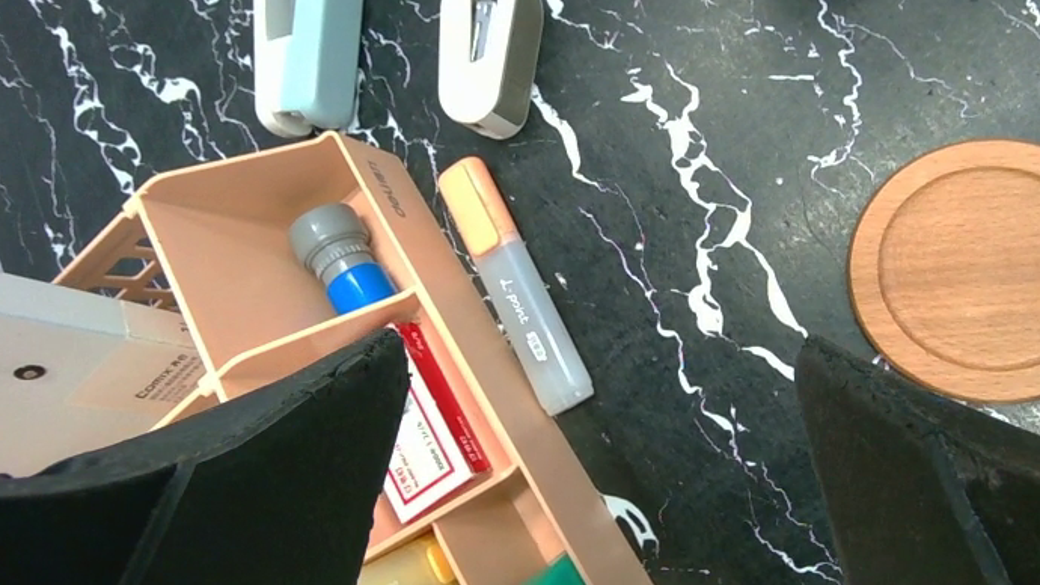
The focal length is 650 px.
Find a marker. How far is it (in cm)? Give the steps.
Position in the image: (538, 335)
Endpoints: (455, 165), (573, 406)
Span in pixels = sqrt((573 - 455)^2 + (406 - 165)^2) = 268 px
Real span: about 11.5 cm
Depth = focal length * real span / span in pixels = 650 * 11.5 / 268 = 27.9 cm
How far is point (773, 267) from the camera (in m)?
0.250
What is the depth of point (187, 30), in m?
0.374
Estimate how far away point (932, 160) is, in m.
0.227
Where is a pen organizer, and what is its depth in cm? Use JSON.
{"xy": [196, 229], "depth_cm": 25.8}
